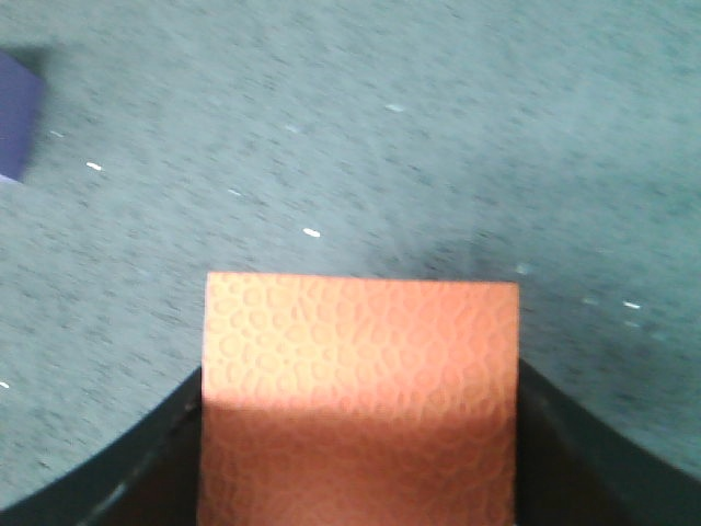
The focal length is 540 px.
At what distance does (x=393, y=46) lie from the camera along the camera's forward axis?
271mm

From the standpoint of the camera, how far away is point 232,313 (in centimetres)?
10.3

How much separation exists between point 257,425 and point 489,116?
206 millimetres

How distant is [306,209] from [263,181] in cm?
2.8

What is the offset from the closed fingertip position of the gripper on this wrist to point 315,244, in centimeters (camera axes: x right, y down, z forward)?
(-1.8, -3.5, 14.0)

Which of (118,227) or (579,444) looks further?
(118,227)

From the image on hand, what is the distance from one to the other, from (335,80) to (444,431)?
0.21 metres

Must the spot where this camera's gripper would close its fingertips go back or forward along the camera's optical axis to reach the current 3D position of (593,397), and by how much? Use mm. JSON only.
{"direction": "forward", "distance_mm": 100}

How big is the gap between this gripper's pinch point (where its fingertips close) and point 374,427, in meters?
0.02

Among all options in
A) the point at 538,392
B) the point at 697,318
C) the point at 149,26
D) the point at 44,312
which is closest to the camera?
the point at 538,392

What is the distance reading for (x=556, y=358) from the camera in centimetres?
22.3

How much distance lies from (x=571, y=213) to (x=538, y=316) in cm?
4.7

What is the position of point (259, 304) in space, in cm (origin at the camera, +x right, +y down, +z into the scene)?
(-1.7, 1.0, 10.3)

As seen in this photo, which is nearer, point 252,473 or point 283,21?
point 252,473

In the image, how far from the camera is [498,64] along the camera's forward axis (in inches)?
10.16

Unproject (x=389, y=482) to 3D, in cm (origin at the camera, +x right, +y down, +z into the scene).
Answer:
(0.7, 4.1, 9.5)

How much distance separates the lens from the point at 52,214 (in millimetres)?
287

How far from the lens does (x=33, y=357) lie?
0.27 meters

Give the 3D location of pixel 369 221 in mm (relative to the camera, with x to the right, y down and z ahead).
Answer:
(11, -13, 253)

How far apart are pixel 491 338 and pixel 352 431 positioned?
0.100 ft

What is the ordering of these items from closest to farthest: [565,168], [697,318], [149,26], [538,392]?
[538,392]
[697,318]
[565,168]
[149,26]

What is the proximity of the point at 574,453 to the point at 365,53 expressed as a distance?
9.28 inches

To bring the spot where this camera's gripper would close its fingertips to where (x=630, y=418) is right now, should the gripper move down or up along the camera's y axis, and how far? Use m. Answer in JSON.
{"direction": "down", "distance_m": 0.033}

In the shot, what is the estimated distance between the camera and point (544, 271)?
0.23 meters

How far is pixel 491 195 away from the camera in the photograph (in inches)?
9.61

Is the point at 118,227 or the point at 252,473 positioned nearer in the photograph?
the point at 252,473

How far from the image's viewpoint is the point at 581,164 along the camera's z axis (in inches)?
9.42
